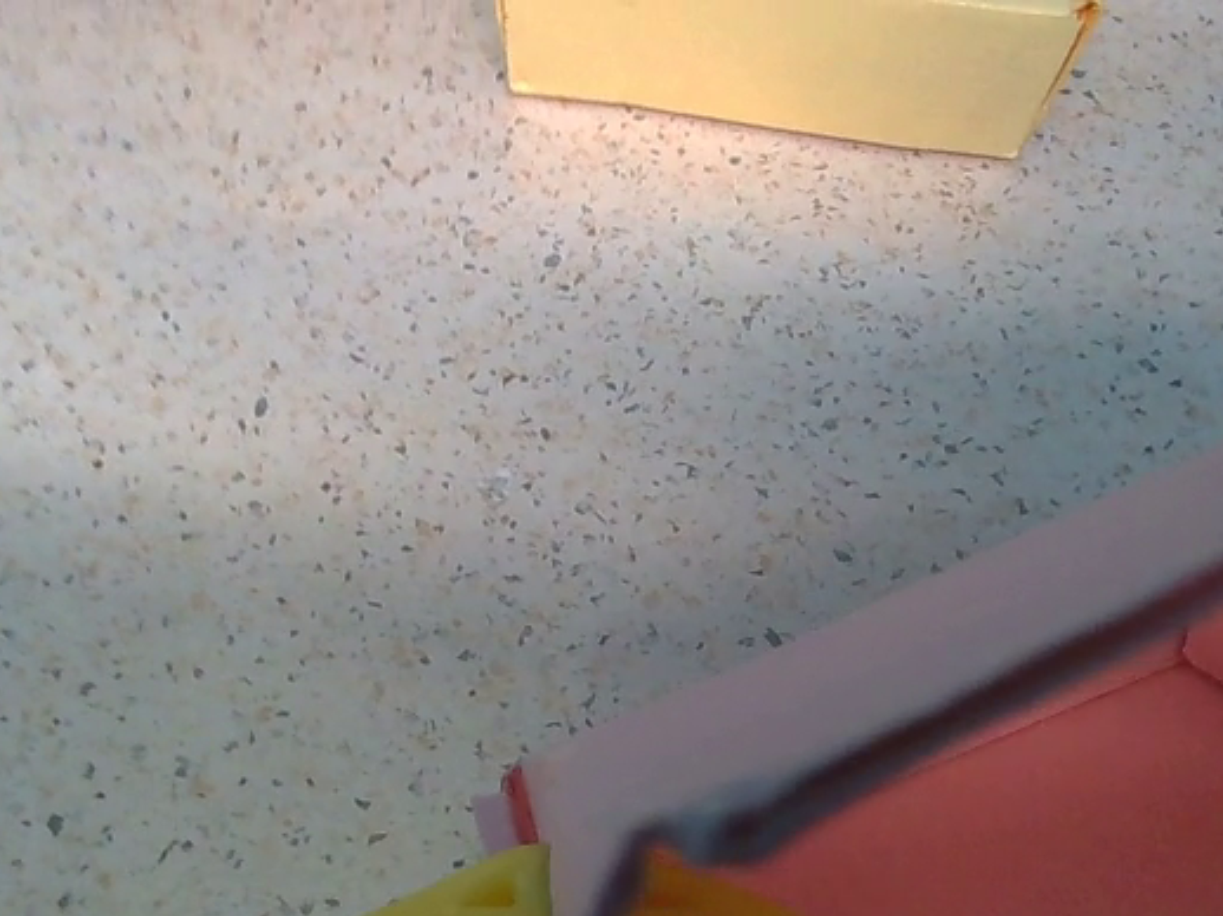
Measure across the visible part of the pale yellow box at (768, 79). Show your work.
Real size ≈ 14.9 cm
Endpoints: (508, 79), (1061, 79)
Size in pixels = 1061 - 508 = 553 px
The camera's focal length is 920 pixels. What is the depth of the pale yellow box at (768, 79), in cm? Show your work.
Depth = focal length * real size / size in pixels = 920 * 14.9 / 553 = 24.8 cm
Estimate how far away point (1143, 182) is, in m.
0.254
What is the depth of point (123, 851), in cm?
18.5
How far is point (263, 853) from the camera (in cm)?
18.4
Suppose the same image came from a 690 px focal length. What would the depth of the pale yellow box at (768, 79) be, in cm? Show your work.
Depth = focal length * real size / size in pixels = 690 * 14.9 / 553 = 18.6 cm
